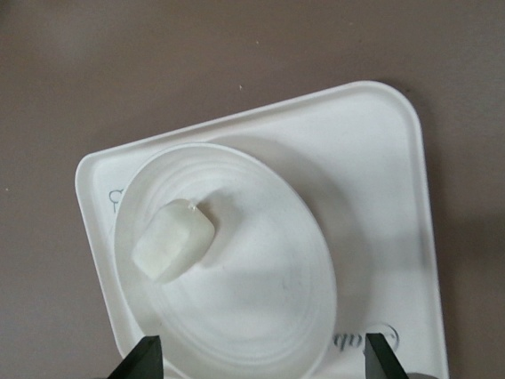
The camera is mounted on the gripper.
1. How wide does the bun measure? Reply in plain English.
To grasp the bun, the gripper must open about 61 mm.
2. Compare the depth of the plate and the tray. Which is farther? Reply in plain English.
In terms of distance to the camera, between the plate and the tray the larger belongs to the plate.
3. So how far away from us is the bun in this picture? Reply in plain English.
The estimated depth of the bun from the camera is 245 mm.
